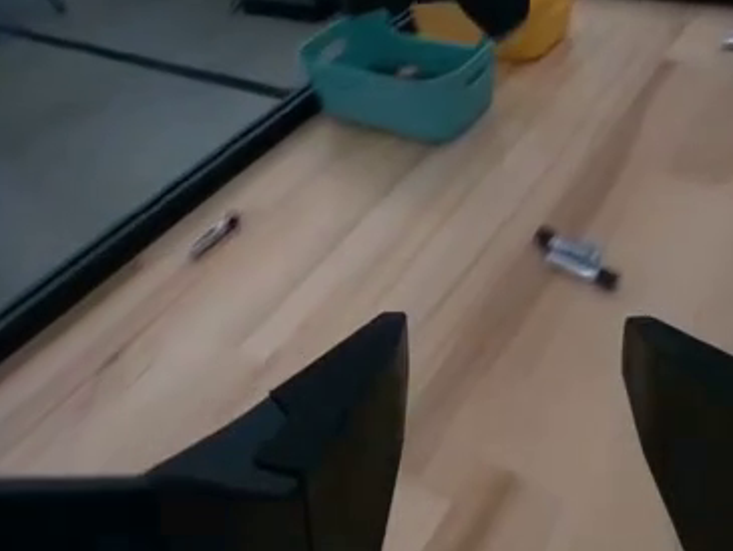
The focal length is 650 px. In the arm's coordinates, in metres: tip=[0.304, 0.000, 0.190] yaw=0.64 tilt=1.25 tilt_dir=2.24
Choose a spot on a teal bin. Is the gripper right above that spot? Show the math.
Teal bin: at (438, 111)
Going straight down, the gripper lands: below the image
Offset right in the image ≈ -0.035 m
Offset up in the image ≈ 0.359 m
Image right, in the arm's axes = (cos(yaw), sin(yaw)) = (cos(0.64), sin(0.64)) = (0.802, 0.597)
Image up, in the arm's axes = (-sin(yaw), cos(yaw)) = (-0.597, 0.802)
Move = offset right × image right + offset up × image up = -0.035 × (0.802, 0.597) + 0.359 × (-0.597, 0.802) = (-0.242, 0.267) m
Goal = tip + move = (0.304, 0.000) + (-0.242, 0.267) = (0.062, 0.267) m
Length of the move = √((-0.242)² + 0.267²) = 0.360 m
Lined up (within 0.02 m)? 0.360 ≥ 0.02, so no
